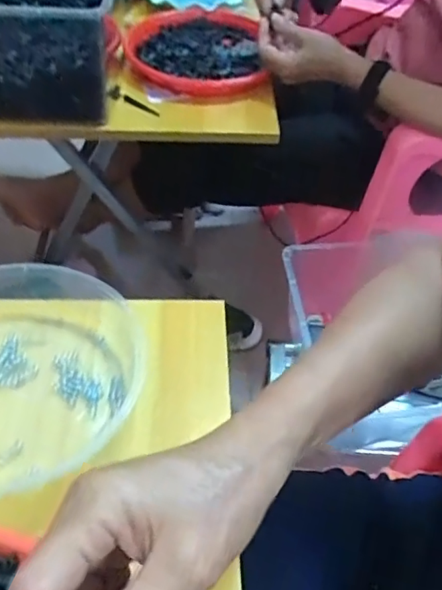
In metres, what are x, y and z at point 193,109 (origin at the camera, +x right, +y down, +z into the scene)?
(-0.037, -0.250, 0.730)

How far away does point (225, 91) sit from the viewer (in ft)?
2.459

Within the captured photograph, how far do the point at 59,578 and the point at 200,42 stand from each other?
83.4 cm

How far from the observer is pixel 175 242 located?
3.909 ft

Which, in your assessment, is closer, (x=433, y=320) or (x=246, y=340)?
(x=433, y=320)

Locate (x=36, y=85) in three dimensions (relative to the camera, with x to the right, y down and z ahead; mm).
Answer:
(-225, -254, 671)

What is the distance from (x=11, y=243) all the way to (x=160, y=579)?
4.145 feet

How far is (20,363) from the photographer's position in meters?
0.408

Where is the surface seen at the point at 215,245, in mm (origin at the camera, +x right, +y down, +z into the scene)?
(-13, -115, 1236)

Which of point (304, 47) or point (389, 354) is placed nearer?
point (389, 354)

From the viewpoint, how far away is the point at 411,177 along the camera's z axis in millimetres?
771

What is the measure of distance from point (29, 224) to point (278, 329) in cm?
56.7

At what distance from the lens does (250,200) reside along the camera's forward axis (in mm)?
932

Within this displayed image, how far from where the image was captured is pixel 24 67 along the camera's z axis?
26.51 inches

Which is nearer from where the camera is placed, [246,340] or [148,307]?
[148,307]

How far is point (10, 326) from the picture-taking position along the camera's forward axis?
17.09 inches

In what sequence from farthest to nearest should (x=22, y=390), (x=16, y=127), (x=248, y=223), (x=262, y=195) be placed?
(x=248, y=223)
(x=262, y=195)
(x=16, y=127)
(x=22, y=390)

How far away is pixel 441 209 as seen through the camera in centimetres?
89.1

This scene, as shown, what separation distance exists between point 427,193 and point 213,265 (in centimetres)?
48.7

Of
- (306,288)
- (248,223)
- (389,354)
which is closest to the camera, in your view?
(389,354)

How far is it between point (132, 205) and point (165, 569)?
0.985 meters

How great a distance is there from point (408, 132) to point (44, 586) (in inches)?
26.97

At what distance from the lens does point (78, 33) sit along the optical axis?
0.695m
